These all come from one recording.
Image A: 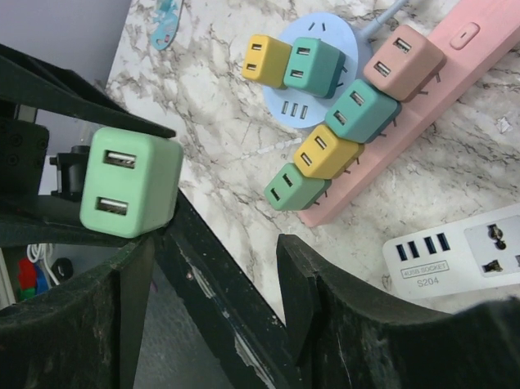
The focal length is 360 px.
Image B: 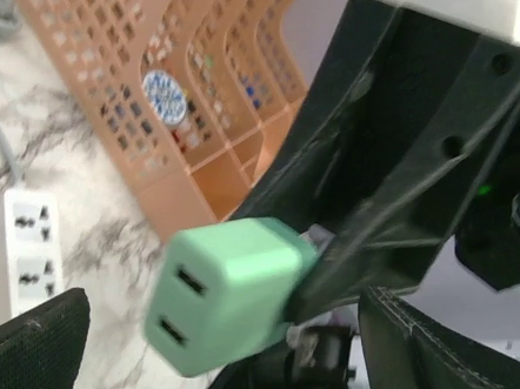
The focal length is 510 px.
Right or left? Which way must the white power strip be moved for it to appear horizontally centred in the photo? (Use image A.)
Left
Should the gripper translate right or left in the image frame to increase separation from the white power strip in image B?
Right
